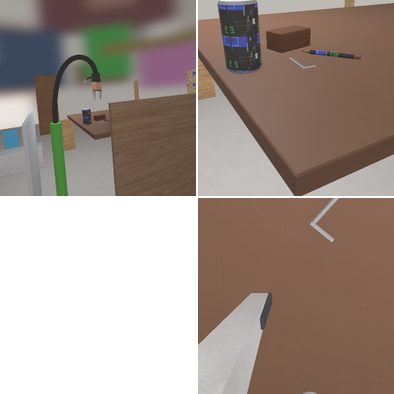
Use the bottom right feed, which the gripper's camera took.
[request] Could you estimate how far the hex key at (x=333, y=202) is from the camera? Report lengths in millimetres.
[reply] 322 mm
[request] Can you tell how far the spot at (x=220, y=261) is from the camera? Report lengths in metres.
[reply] 0.371 m
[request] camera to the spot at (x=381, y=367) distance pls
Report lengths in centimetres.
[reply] 41.7 cm
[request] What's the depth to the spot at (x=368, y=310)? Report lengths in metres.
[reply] 0.380 m
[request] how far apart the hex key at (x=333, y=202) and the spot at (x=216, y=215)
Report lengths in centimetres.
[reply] 10.4 cm
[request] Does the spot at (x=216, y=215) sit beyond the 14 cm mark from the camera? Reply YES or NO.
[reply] YES
